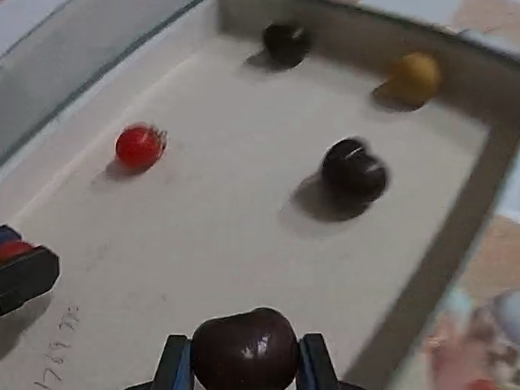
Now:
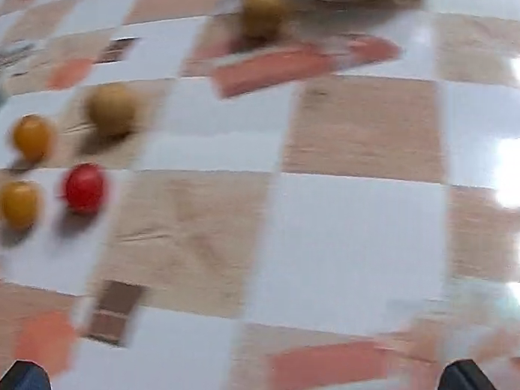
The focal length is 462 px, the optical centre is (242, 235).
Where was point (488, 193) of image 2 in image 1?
out of view
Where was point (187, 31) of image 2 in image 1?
out of view
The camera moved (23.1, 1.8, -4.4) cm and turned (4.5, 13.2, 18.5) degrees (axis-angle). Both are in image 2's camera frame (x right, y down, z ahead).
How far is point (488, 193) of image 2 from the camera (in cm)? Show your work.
In image 1: out of view, so can't triangulate
Depth: about 15.6 cm
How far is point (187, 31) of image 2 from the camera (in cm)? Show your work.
In image 1: out of view, so can't triangulate
Depth: about 25.6 cm
